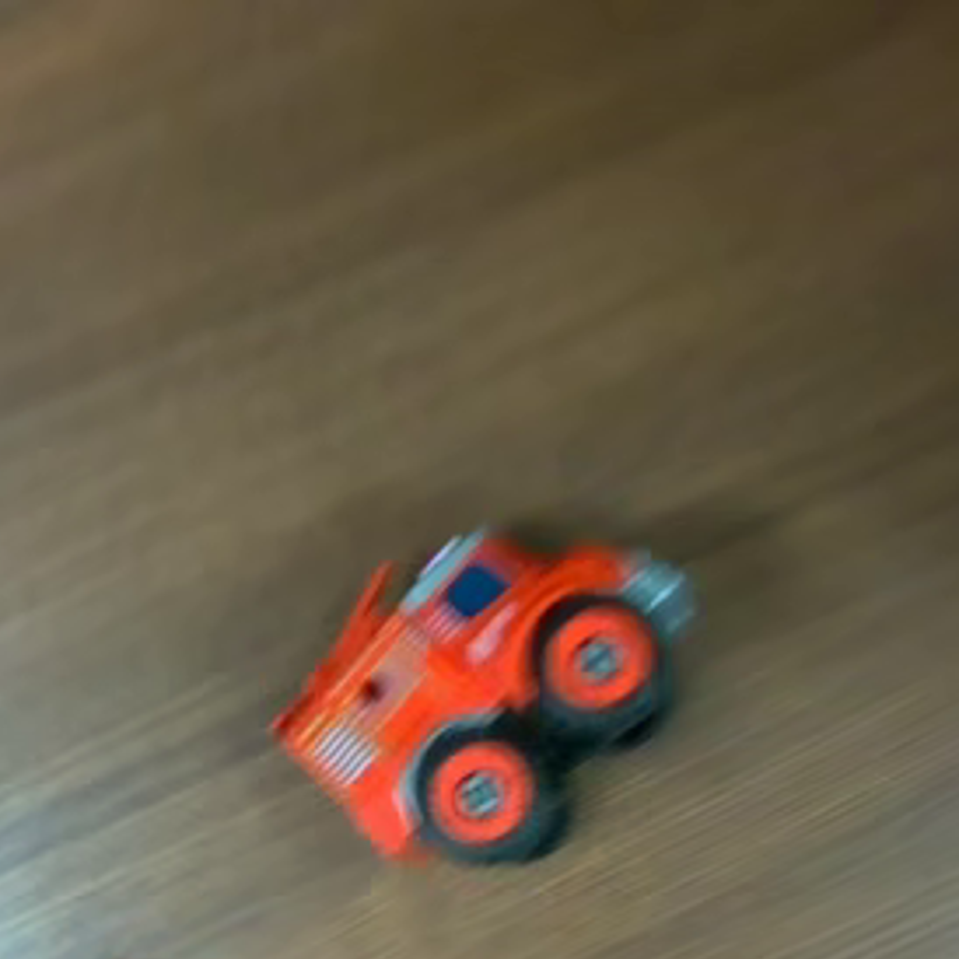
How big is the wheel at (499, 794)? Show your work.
Real span ≈ 3.7 cm
Endpoints: (414, 794), (561, 794)
Span in the image = 561 - 414 = 147 px
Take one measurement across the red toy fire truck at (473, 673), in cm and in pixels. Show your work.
Real span ≈ 7.6 cm
Endpoints: (362, 598), (586, 749)
Span in the image = sqrt((586 - 362)^2 + (749 - 598)^2) = 270 px
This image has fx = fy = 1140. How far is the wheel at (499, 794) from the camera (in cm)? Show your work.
Depth = focal length * real span / span in the image = 1140 * 3.7 / 147 = 28.7 cm
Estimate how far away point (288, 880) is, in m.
0.335
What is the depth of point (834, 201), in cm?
33.4
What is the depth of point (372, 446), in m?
0.339
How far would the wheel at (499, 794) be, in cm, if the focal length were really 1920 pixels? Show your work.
Depth = focal length * real span / span in the image = 1920 * 3.7 / 147 = 48.3 cm
